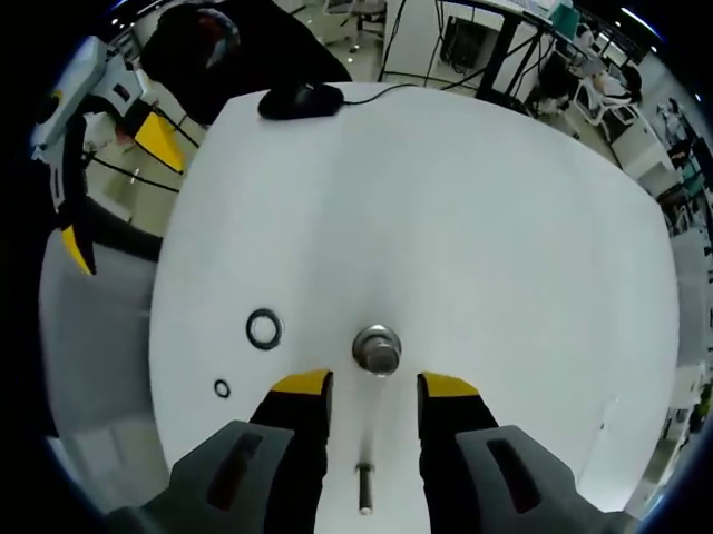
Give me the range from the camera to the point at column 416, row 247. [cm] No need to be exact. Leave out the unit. 20
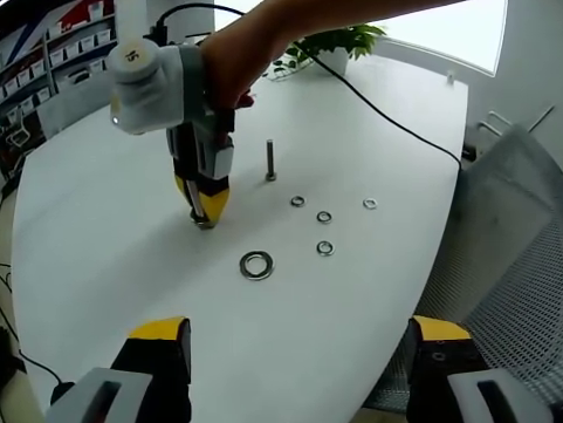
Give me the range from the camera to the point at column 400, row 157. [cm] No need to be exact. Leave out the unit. 41
